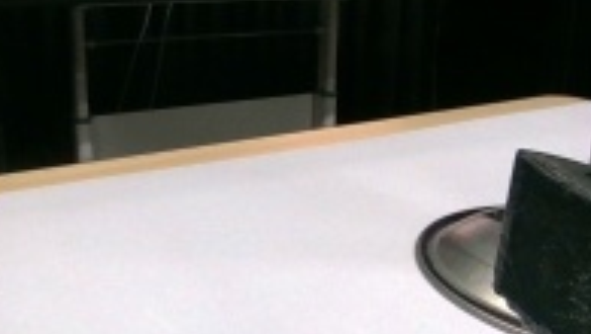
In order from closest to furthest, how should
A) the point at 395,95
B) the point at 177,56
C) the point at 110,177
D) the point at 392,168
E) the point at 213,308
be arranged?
the point at 213,308, the point at 110,177, the point at 392,168, the point at 177,56, the point at 395,95

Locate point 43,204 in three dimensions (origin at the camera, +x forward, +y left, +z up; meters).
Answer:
(0.358, 0.143, -0.022)

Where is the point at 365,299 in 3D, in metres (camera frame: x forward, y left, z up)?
(0.285, -0.028, -0.055)

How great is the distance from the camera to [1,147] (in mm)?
1339

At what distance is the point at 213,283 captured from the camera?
0.952 ft

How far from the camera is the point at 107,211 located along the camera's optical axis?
1.160 feet

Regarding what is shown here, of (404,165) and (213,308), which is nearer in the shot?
(213,308)

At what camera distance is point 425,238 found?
332mm

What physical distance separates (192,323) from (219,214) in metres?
0.107

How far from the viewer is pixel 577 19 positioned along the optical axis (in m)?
1.210

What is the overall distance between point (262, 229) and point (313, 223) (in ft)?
0.096

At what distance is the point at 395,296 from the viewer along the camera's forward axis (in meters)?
0.289

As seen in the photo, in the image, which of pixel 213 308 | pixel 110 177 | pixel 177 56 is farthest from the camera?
pixel 177 56

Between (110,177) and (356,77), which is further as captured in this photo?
(356,77)

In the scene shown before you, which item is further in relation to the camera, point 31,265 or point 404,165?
point 404,165

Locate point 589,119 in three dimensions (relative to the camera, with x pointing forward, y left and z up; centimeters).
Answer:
(58.0, -23.5, 3.9)

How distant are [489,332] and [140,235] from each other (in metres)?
0.166

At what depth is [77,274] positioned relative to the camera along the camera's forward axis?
0.950 ft

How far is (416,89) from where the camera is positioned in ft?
5.240

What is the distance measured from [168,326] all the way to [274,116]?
3.203 ft

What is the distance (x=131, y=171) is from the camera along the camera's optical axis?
0.426 m

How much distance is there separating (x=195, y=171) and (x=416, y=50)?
4.022ft

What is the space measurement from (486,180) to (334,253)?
0.148 meters
